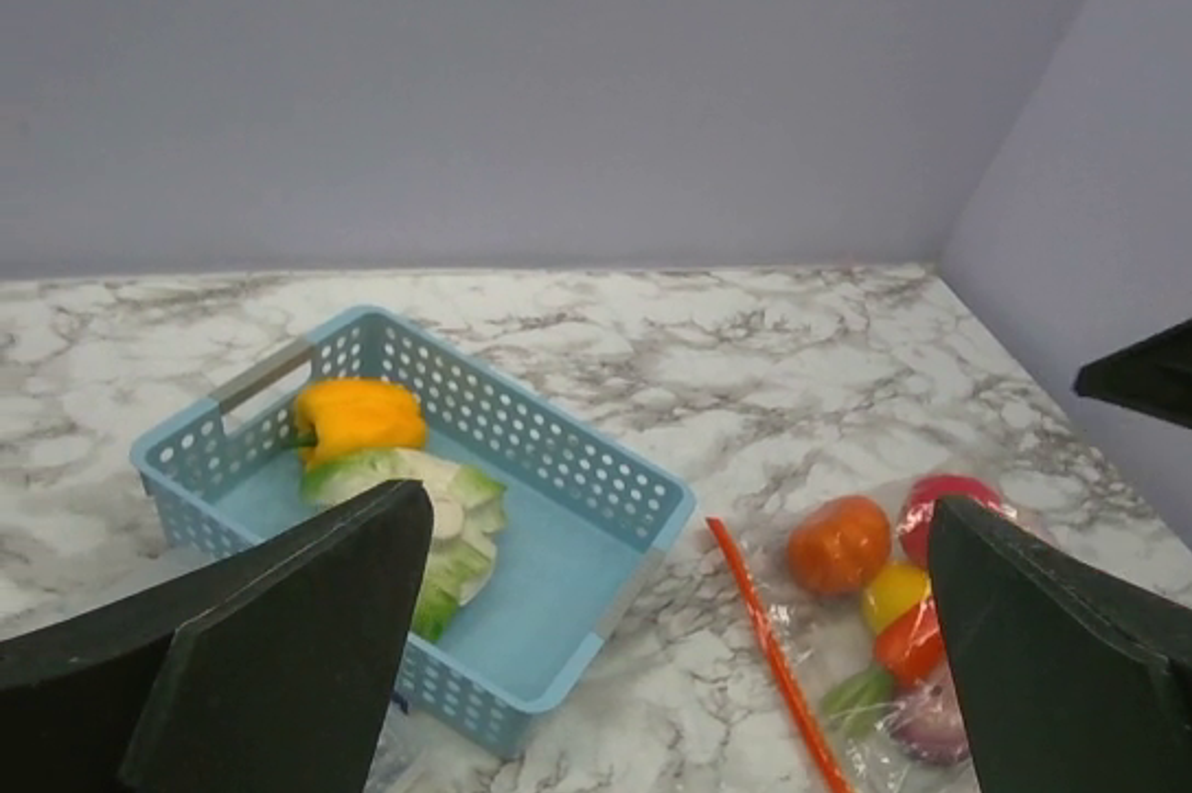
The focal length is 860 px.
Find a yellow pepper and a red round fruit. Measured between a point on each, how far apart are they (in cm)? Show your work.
Yellow pepper: at (353, 415), depth ≈ 58.3 cm
Red round fruit: at (912, 526), depth ≈ 65.9 cm
Difference across the image ≈ 40.8 cm
Depth difference = 65.9 - 58.3 = 7.6 cm
Total distance = sqrt(difference across the image^2 + depth difference^2) = sqrt(40.8^2 + 7.6^2) = 41.5 cm
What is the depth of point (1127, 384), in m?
0.390
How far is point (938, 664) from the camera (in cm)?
59.0
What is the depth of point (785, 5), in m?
0.799
